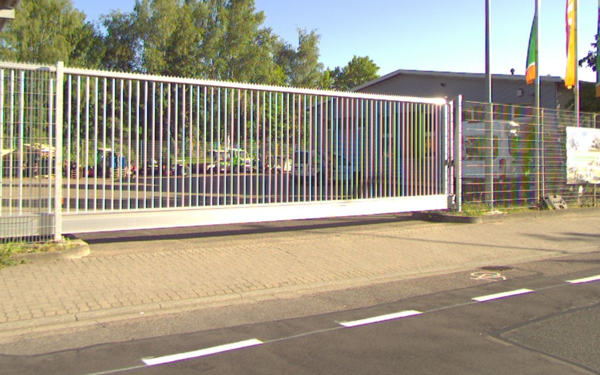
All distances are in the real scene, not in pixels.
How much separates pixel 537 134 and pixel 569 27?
3909 mm

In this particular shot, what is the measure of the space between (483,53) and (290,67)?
57100 millimetres

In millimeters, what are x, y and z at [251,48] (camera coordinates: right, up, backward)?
(-5135, 13993, -54350)

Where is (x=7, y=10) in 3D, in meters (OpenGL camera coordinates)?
(-8.67, 5.01, -14.30)

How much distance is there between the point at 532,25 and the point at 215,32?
45.9 meters

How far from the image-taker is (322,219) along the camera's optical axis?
11295mm

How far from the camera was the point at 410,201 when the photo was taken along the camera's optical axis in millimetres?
11969

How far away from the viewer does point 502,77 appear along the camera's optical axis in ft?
81.6

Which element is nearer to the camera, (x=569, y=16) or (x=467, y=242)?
(x=467, y=242)

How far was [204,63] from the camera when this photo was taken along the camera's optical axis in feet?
166

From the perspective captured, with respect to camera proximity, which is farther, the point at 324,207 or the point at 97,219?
the point at 324,207

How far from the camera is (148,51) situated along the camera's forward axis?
47249mm

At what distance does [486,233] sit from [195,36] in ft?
150

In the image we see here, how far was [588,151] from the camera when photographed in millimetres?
15958

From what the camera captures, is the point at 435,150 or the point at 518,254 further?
the point at 435,150

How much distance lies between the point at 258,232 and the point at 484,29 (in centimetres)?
828

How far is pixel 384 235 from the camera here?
9516mm

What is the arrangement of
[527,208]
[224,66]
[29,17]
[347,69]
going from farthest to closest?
[347,69]
[224,66]
[29,17]
[527,208]

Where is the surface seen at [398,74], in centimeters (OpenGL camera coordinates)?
(533, 603, -2965)

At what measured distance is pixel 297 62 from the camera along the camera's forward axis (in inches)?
2645

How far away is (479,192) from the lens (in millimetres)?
13083

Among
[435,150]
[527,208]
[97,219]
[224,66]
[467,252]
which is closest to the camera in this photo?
[97,219]

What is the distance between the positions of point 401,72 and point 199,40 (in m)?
29.9
